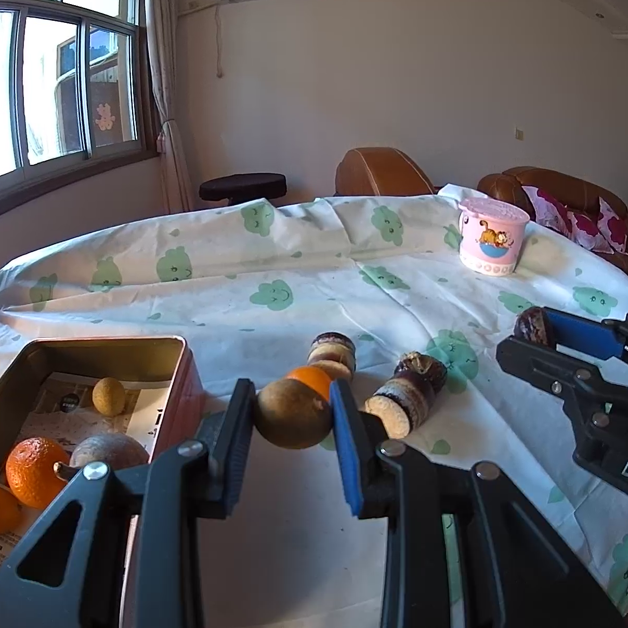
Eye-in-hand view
Q1. gripper aperture needed for the small round brown fruit at (293, 418)?
A: 0.8 centimetres B: 1.4 centimetres C: 0.4 centimetres D: 2.7 centimetres
A1. D

Q2. The pink cartoon cup at (492, 227) — depth?
A: 3.6 centimetres B: 32.3 centimetres C: 15.6 centimetres D: 7.5 centimetres
A2. B

Q3. Compute the depth of the tangerine at (319, 378) in camera coordinates.
A: 34.1 centimetres B: 18.1 centimetres
A3. B

Q4. Distance of the small round brown fruit at (293, 418) from the lens?
A: 1.1 centimetres B: 2.2 centimetres C: 10.0 centimetres D: 4.7 centimetres
A4. C

